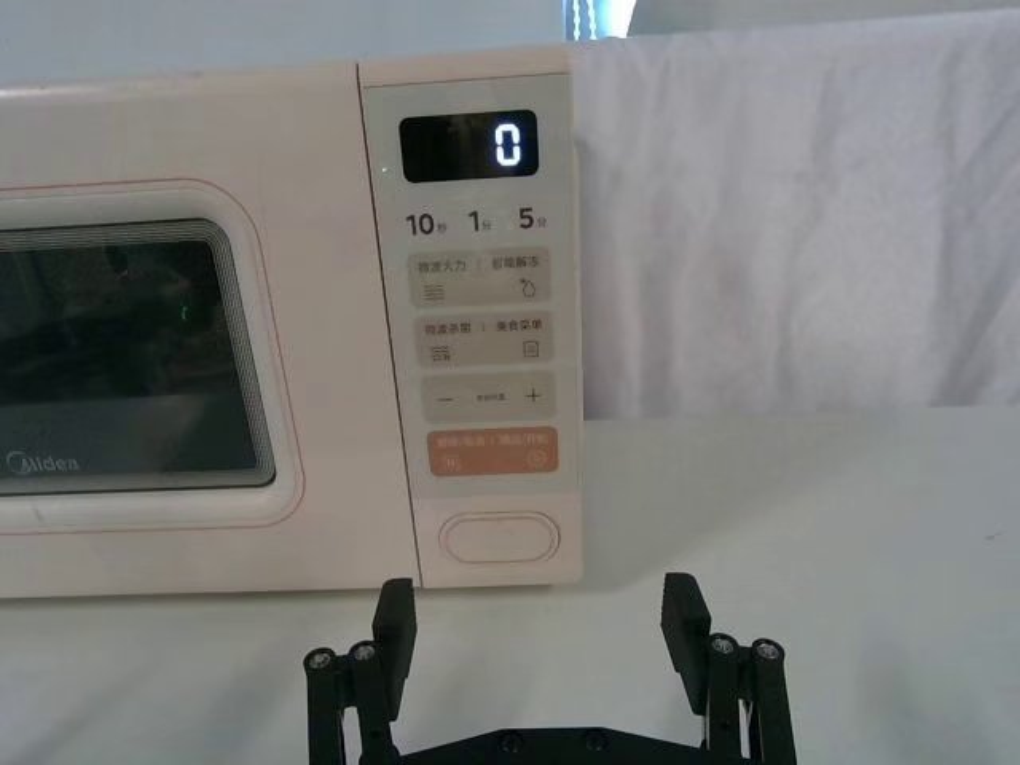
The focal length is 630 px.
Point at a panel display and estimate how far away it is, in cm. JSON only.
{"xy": [483, 144], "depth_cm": 24.0}
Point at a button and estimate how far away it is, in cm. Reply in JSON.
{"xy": [480, 537], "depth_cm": 30.2}
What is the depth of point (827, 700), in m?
0.26
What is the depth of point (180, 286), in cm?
26.8
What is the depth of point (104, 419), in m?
0.29
